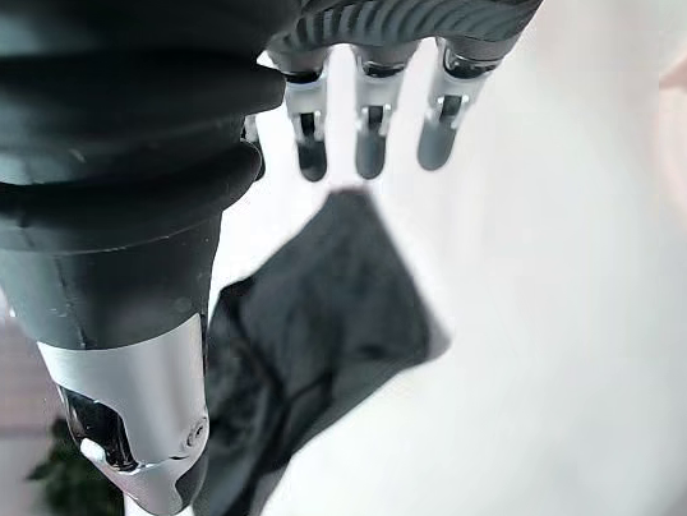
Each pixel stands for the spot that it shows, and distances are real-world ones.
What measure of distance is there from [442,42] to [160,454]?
118mm

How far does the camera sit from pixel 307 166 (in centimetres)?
16.1

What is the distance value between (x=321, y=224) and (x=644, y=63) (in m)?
0.248

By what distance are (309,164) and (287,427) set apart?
0.294m

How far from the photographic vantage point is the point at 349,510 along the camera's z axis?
0.324m

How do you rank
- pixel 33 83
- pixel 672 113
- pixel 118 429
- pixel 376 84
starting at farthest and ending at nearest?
pixel 672 113 → pixel 376 84 → pixel 118 429 → pixel 33 83

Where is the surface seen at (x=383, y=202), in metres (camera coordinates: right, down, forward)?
(0.033, -0.045, 0.331)

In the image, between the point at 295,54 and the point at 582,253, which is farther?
the point at 582,253

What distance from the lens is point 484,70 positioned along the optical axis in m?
0.122

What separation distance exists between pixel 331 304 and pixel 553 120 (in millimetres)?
208

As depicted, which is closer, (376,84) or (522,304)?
(376,84)

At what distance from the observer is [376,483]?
309 millimetres

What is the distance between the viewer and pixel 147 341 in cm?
6.0

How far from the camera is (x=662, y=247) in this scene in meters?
0.216

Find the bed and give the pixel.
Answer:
(586, 359)

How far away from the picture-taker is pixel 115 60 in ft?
0.139

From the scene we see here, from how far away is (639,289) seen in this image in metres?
0.221

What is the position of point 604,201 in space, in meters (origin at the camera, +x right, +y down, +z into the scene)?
(0.139, -0.030, 0.229)

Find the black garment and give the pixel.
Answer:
(305,331)
